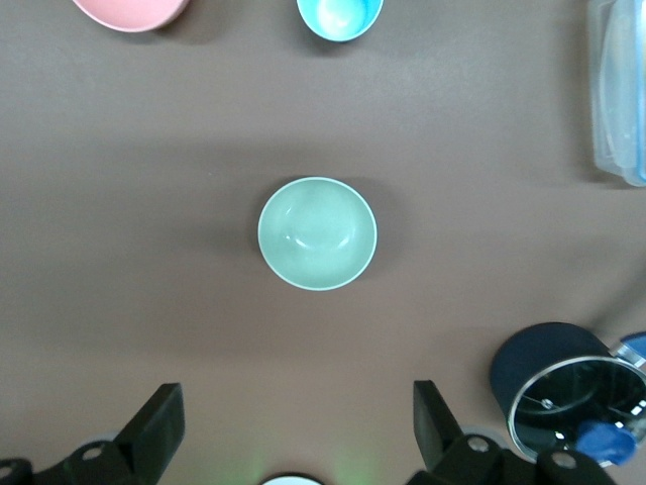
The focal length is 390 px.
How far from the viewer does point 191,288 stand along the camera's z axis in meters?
0.536

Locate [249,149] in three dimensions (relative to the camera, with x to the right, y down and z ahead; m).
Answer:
(-0.091, -0.114, 0.468)

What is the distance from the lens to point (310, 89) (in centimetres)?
44.1

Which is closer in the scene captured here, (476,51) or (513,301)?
(476,51)

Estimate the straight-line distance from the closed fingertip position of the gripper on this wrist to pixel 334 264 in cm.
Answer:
33.1

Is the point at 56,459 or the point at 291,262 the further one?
the point at 56,459

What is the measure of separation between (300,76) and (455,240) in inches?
10.70

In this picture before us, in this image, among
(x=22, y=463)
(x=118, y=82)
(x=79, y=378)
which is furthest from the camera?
(x=79, y=378)

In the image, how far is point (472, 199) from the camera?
0.472 m

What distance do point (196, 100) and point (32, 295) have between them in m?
0.375

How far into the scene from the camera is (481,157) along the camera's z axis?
45.5cm

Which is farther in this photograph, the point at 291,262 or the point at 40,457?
the point at 40,457

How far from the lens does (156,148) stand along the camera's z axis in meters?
0.473

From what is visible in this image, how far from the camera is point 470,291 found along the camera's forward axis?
51.4 cm

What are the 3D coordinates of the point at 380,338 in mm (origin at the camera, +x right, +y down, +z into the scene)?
(76, 133, 546)

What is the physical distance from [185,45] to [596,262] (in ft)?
1.831

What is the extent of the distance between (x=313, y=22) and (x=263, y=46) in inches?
2.41

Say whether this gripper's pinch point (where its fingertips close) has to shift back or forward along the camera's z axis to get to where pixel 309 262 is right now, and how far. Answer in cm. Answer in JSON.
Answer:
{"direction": "forward", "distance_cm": 33.2}

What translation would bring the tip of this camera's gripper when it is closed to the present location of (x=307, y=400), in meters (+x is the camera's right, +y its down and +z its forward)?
(-0.017, 0.177, 0.426)

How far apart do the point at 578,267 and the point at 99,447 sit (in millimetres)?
547

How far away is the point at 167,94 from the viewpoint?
451mm

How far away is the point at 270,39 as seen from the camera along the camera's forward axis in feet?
1.396

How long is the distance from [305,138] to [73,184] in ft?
0.998

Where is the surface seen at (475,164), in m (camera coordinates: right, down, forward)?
(0.177, -0.094, 0.458)

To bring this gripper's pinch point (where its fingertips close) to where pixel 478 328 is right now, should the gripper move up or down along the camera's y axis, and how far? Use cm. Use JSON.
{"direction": "down", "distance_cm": 5.6}

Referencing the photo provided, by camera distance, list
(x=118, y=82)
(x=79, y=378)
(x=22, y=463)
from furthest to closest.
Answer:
(x=79, y=378) > (x=118, y=82) > (x=22, y=463)

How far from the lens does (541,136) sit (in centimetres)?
44.4
